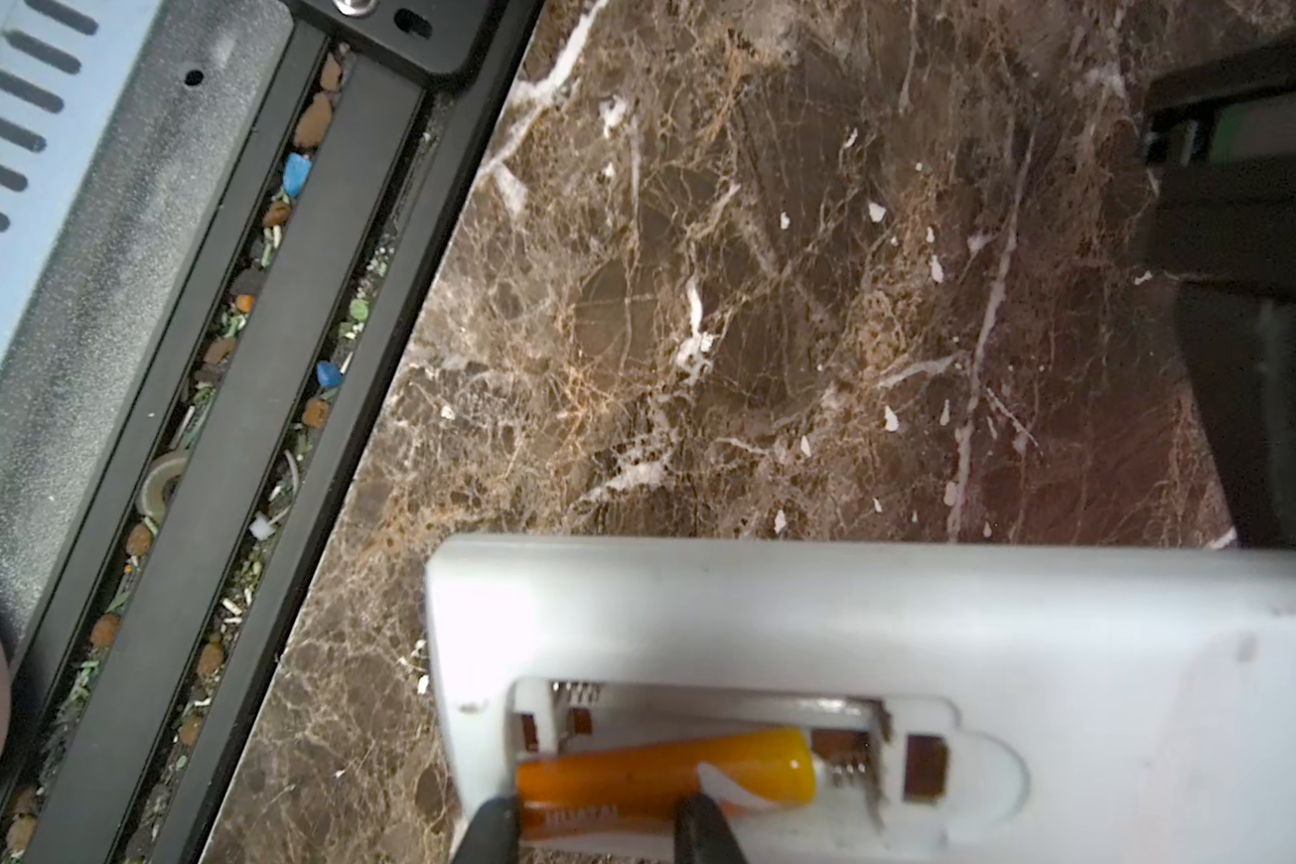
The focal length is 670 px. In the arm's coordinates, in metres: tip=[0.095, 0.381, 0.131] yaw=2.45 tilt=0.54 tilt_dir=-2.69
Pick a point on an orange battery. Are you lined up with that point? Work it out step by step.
Orange battery: at (609, 790)
Spot straight below the gripper: (583, 835)
Gap right in the picture ≈ 0.003 m
Gap up in the picture ≈ 0.006 m
Picture right, in the arm's axes = (cos(yaw), sin(yaw)) = (cos(2.45), sin(2.45)) = (-0.770, 0.638)
Picture up, in the arm's axes = (-sin(yaw), cos(yaw)) = (-0.638, -0.770)
Move = gap right × picture right + gap up × picture up = 0.003 × (-0.770, 0.638) + 0.006 × (-0.638, -0.770) = (-0.006, -0.003) m
New position = tip + move = (0.095, 0.381) + (-0.006, -0.003) = (0.089, 0.378) m
Length of the move = √((-0.006)² + (-0.003)²) = 0.007 m
Lined up (within 0.02 m)? 0.007 < 0.02, so yes
